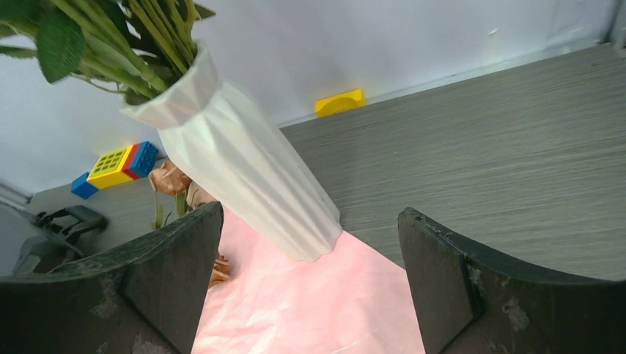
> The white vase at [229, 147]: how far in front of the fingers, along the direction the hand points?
2.9 in
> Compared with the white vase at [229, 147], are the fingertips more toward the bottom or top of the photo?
bottom
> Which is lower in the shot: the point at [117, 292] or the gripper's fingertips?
the point at [117, 292]
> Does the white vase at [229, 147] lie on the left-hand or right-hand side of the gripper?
left
